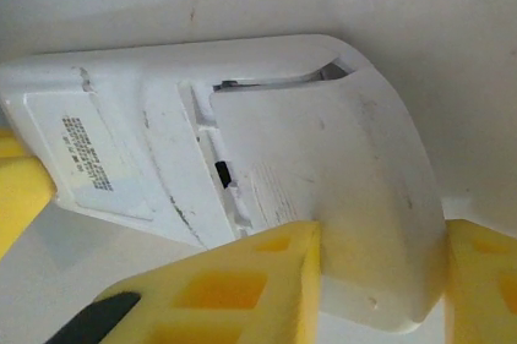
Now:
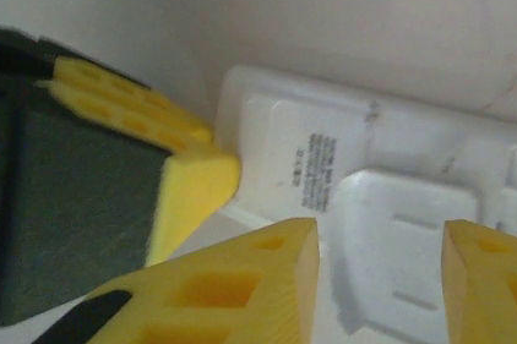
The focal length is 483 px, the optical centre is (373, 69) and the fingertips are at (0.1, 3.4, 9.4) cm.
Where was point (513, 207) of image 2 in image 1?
[220, 142]
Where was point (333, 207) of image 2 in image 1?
[114, 184]
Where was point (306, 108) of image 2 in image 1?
[45, 94]
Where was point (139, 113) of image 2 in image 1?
out of view
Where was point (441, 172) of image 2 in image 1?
[146, 128]
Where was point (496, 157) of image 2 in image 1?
[171, 95]
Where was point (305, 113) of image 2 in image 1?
[46, 100]
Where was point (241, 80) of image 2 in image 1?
out of view
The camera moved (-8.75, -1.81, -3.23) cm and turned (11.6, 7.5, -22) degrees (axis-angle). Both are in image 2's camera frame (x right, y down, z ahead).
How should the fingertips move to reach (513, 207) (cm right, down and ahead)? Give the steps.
Same point in image 1: (220, 142)
Lens distortion: small
With the camera's turn undone = (220, 142) rotated by (-11.6, -7.5, 22) degrees = (102, 168)
Parallax in x = 102 - 513 = -411 px
Pixels from centre = 102 - 373 = -271 px
Depth = (focal length · move right - pixels from centre · move ahead) / parallax = (483 · (-8.75) - (-271) · (-3.23)) / (-411) = (-4226.25 - 875.33) / (-411) = -5101.58 / (-411) = 12.4 cm
Right of the camera = (x - centre x) · depth / focal length = (513 - 373) · 12.4 / 483 = 3.6 cm
Down from the camera = (y - centre y) · depth / focal length = (207 - 69) · 12.4 / 483 = 3.5 cm
From the fingertips = (right, down, depth) - fingertips = (3.6, 3.5, 12.4) - (0.1, 3.4, 9.4) = (3.5, 0.1, 3.0) cm
Would the fingertips close on that exact spot? no
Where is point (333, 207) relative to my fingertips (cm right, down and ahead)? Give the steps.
Same point in image 1: (114, 184)
Lens distortion: small
With the camera's turn undone = (114, 184) rotated by (-11.6, -7.5, 22) degrees = (-39, 169)
Parallax in x = -39 - 333 = -372 px
Pixels from centre = -39 - 373 = -412 px
Depth = (focal length · move right - pixels from centre · move ahead) / parallax = (483 · (-8.75) - (-412) · (-3.23)) / (-372) = (-4226.25 - 1330.76) / (-372) = -5557.01 / (-372) = 14.9 cm
Right of the camera = (x - centre x) · depth / focal length = (333 - 373) · 14.9 / 483 = -1.2 cm
Down from the camera = (y - centre y) · depth / focal length = (207 - 69) · 14.9 / 483 = 4.3 cm
From the fingertips = (right, down, depth) - fingertips = (-1.2, 4.3, 14.9) - (0.1, 3.4, 9.4) = (-1.3, 0.9, 5.5) cm
Would the fingertips close on that exact spot? no
